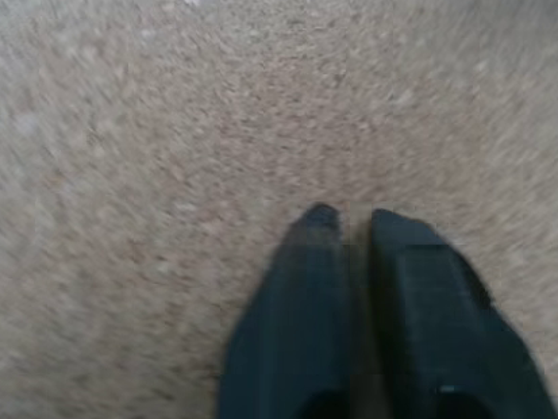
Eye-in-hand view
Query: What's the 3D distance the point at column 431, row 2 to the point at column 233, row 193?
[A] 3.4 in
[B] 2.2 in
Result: A
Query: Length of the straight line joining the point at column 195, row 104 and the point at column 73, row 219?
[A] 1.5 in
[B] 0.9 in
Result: A
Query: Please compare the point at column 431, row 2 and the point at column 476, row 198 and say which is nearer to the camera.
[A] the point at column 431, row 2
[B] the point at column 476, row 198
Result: B
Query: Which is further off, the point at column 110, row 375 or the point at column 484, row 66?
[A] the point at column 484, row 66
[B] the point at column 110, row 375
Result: A
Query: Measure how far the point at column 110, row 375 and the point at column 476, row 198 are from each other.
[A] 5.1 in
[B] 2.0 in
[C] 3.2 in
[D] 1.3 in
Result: C
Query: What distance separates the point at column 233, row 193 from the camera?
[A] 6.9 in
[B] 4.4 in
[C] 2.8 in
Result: B
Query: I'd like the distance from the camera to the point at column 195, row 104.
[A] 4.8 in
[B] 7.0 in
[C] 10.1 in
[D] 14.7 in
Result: A
